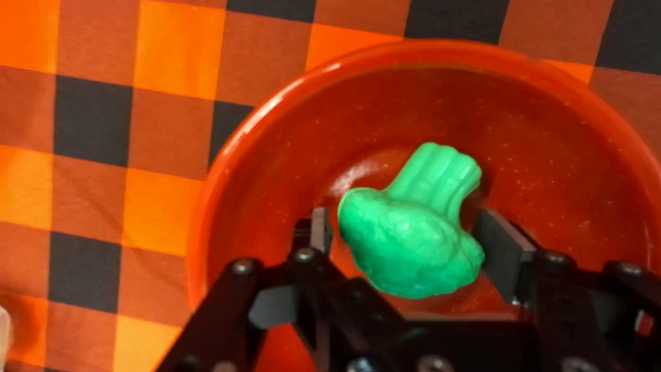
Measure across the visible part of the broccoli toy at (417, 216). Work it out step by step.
Actual size ~ 4.7 cm
Edge pixels: (394, 178), (462, 287)
Size in pixels = sqrt((462 - 394)**2 + (287 - 178)**2) = 128 px
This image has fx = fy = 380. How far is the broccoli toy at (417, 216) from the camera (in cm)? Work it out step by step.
Distance from the camera = focal length * actual size / size in pixels = 380 * 4.7 / 128 = 14.0 cm
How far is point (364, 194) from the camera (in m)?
0.142
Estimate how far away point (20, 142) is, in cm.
19.4
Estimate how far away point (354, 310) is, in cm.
9.1
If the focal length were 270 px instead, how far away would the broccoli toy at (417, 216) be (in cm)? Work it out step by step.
Distance from the camera = focal length * actual size / size in pixels = 270 * 4.7 / 128 = 9.9 cm
